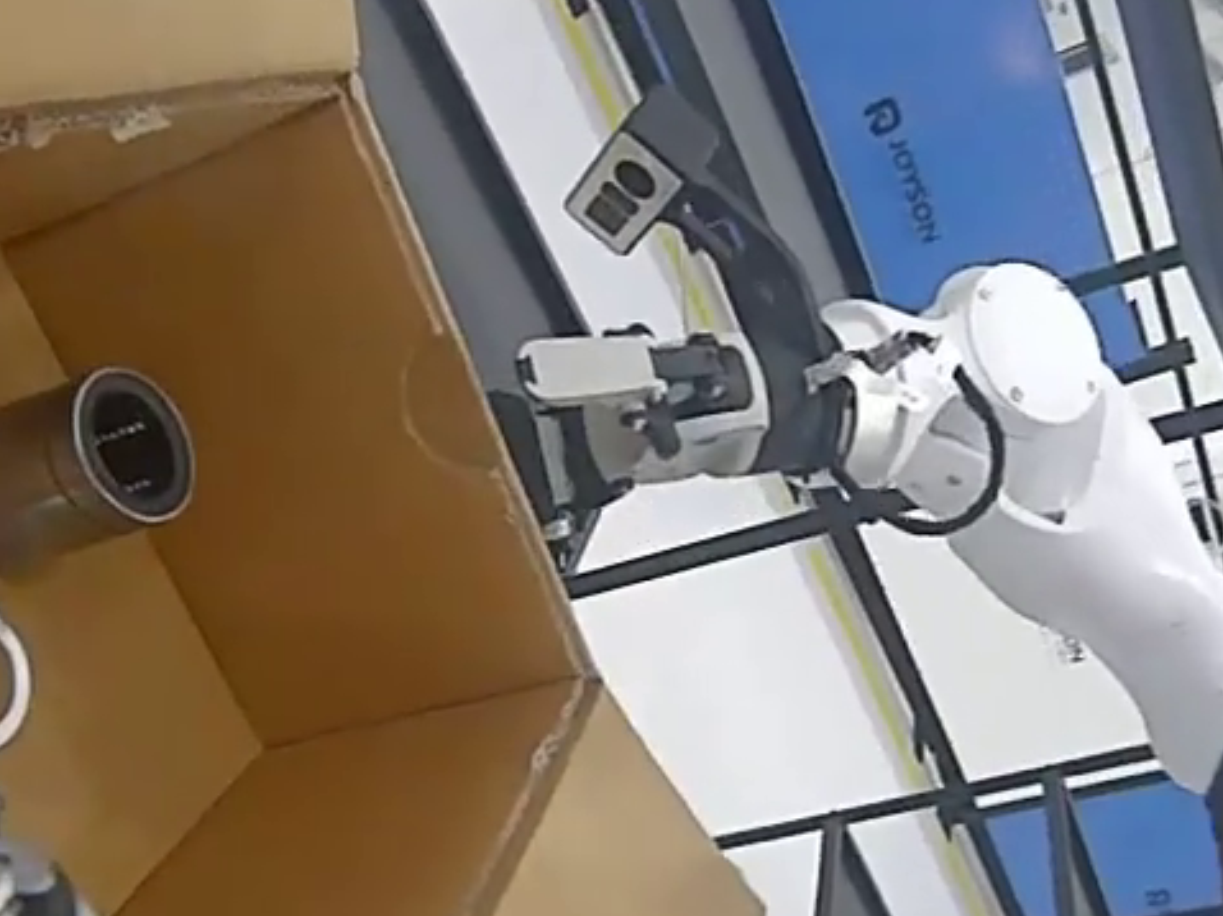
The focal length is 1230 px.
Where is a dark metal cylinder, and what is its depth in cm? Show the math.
Pixel: (88, 459)
Edges: (25, 399), (79, 545)
Size in the image = sqrt((79 - 25)**2 + (545 - 399)**2) = 156 px
True size ~ 4.8 cm
Depth = focal length * true size / size in the image = 1230 * 4.8 / 156 = 37.8 cm
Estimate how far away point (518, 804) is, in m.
0.386
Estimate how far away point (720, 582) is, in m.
2.875
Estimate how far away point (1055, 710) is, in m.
3.861
